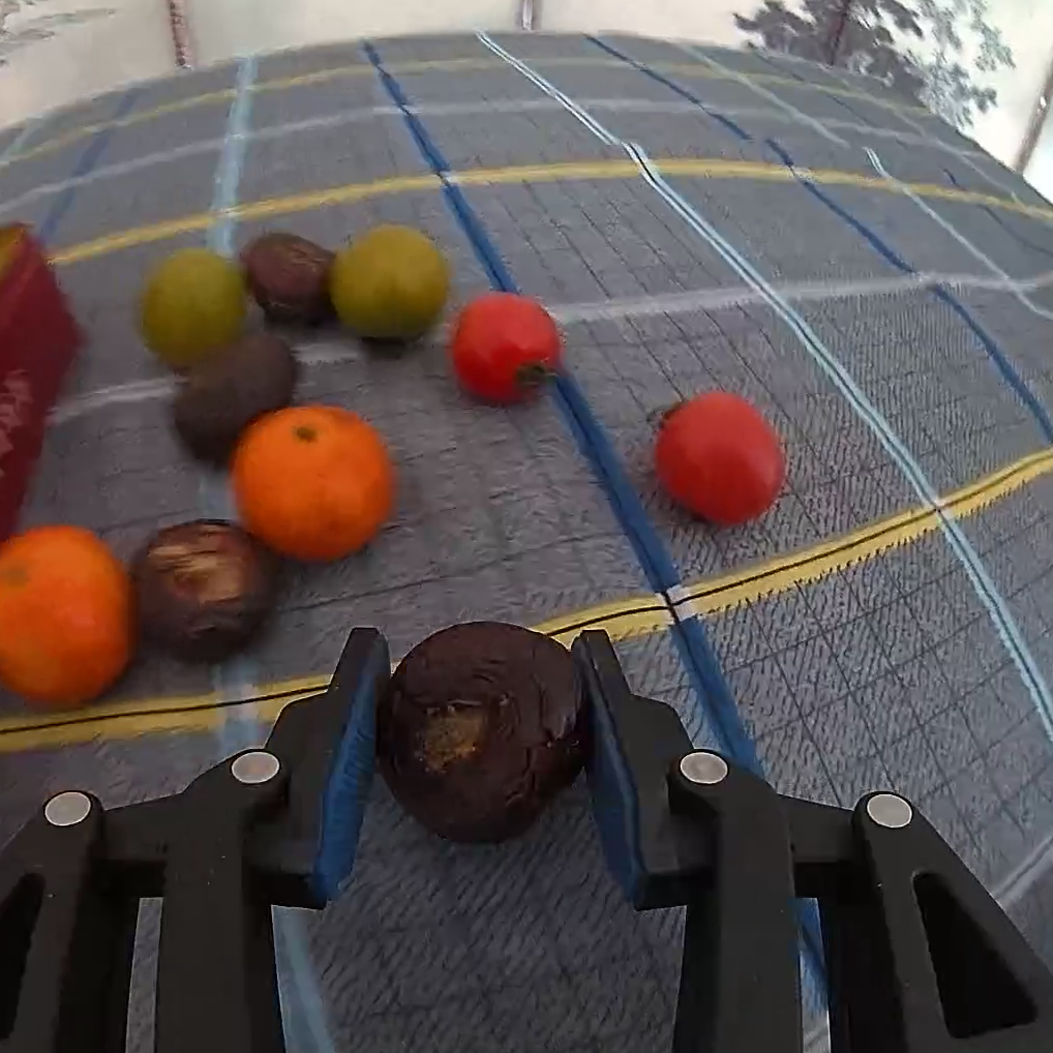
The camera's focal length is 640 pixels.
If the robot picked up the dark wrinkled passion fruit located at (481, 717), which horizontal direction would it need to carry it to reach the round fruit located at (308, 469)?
left
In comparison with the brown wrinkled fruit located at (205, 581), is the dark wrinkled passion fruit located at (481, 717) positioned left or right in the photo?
right
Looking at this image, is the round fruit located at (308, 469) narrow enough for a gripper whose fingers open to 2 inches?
yep
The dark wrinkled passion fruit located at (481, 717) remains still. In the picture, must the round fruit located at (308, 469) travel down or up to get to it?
down
